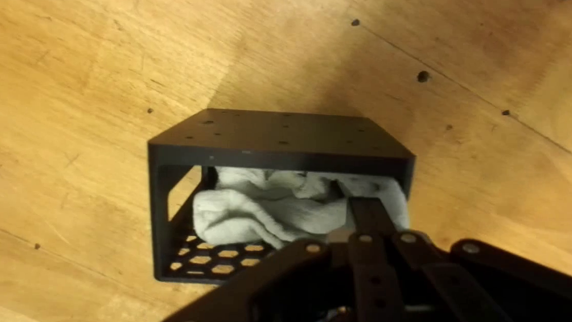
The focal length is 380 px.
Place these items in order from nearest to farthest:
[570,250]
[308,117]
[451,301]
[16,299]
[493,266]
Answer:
[451,301]
[493,266]
[308,117]
[570,250]
[16,299]

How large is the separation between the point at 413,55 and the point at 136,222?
0.910ft

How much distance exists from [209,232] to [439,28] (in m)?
0.23

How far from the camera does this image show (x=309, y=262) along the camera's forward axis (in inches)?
4.40

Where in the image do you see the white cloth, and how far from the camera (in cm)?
(274, 215), 22.6 cm

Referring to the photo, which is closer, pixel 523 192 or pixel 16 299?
pixel 523 192

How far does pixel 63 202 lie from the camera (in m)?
0.34

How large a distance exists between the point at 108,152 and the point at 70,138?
0.107 feet

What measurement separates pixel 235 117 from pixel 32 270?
0.834 ft

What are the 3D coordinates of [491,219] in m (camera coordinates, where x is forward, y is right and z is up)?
(0.334, 0.185, -0.053)

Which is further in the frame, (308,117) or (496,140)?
(496,140)

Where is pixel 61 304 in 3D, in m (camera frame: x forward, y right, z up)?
(0.367, -0.216, -0.139)

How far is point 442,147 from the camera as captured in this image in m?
0.32

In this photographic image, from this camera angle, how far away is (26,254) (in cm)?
35.3

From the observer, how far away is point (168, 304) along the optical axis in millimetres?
364

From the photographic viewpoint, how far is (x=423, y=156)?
1.051ft

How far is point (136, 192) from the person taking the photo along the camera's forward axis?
1.098 ft

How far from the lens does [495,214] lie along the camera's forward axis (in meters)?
0.33
